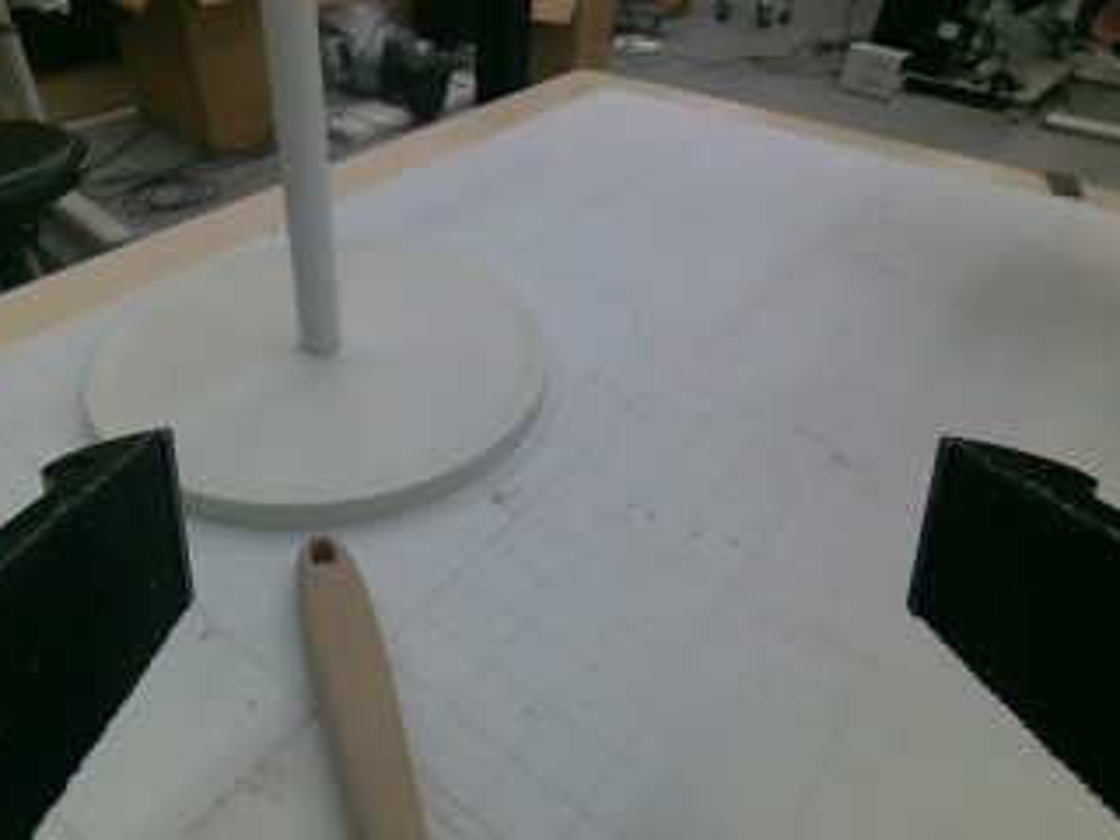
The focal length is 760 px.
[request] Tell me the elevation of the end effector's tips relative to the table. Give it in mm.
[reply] roughly 135 mm
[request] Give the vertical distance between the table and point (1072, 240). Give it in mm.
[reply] roughly 0 mm
